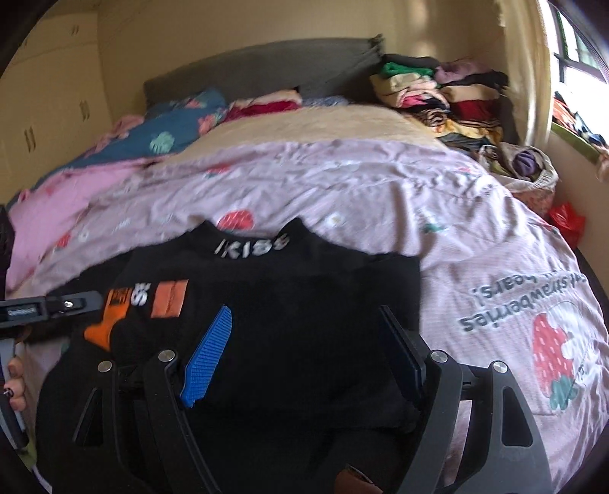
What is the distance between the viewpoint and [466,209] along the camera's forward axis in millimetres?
311

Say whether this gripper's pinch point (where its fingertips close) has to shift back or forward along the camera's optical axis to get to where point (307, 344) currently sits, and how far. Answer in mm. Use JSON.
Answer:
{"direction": "forward", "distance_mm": 48}

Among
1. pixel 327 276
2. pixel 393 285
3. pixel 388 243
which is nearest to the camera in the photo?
pixel 393 285

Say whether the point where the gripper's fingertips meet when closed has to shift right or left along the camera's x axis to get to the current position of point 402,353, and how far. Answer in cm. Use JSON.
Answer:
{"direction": "right", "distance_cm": 3.7}

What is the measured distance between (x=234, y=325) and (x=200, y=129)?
3.884 ft

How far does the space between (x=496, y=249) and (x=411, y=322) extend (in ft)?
0.61

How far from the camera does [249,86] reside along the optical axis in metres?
1.49

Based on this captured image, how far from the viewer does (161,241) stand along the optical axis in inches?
12.68

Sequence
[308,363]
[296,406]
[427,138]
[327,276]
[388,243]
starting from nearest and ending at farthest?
[296,406] < [308,363] < [327,276] < [388,243] < [427,138]

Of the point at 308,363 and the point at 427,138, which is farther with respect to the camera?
the point at 427,138

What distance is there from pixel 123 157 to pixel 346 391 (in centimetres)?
102.4

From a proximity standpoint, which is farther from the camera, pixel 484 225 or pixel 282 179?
pixel 282 179

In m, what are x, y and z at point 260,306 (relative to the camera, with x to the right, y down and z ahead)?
(-0.038, 0.053, 0.210)

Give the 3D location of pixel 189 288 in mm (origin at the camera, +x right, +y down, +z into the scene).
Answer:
(-122, 42, 230)

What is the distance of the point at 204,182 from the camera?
47.3 cm

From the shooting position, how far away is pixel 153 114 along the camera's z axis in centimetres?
114.8

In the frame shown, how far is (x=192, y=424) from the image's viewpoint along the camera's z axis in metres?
0.12

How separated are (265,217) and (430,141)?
63.3cm

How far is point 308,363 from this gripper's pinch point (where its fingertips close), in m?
0.06

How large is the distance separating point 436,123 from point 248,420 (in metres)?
1.53

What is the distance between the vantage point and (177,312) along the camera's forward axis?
0.21 m

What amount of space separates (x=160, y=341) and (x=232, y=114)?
5.252ft

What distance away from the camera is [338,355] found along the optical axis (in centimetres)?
16.5

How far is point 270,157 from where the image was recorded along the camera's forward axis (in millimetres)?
531

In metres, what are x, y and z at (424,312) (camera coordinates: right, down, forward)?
(0.112, 0.059, 0.188)

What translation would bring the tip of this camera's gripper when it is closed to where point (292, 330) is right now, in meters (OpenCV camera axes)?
(-0.010, 0.032, 0.059)

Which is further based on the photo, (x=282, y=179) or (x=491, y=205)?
(x=282, y=179)
